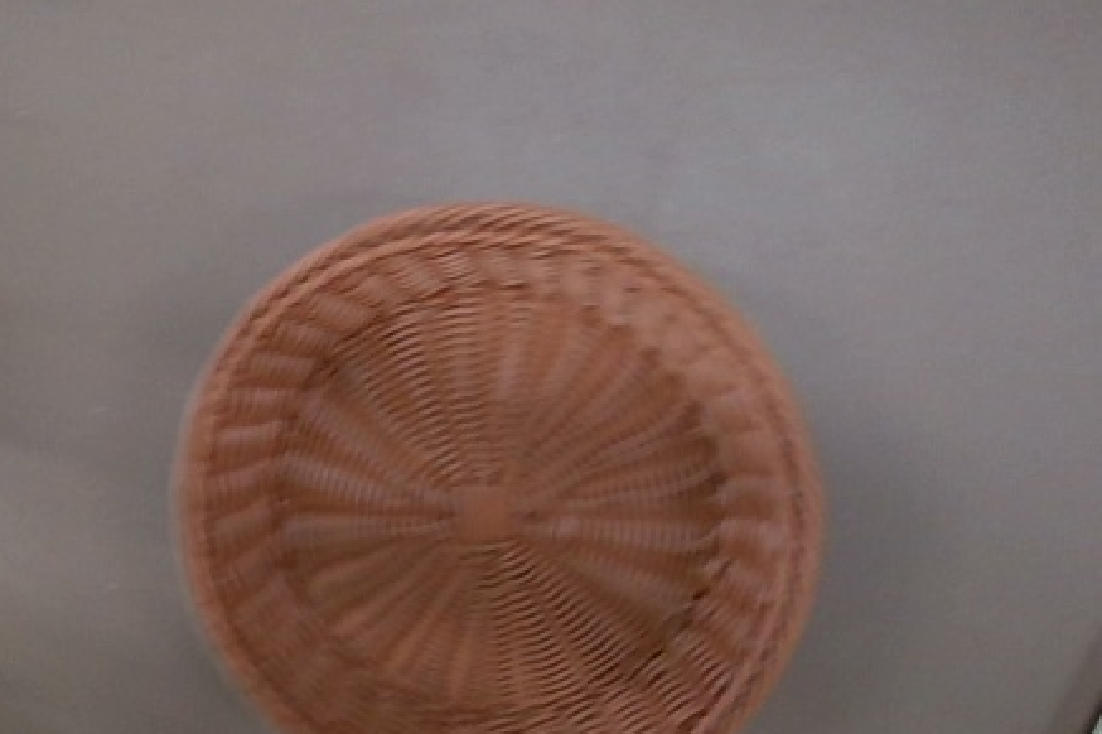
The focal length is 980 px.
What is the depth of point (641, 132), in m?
0.444
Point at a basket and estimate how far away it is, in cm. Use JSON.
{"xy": [500, 495], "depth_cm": 48.0}
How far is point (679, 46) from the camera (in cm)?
43.4
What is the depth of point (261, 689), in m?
0.482
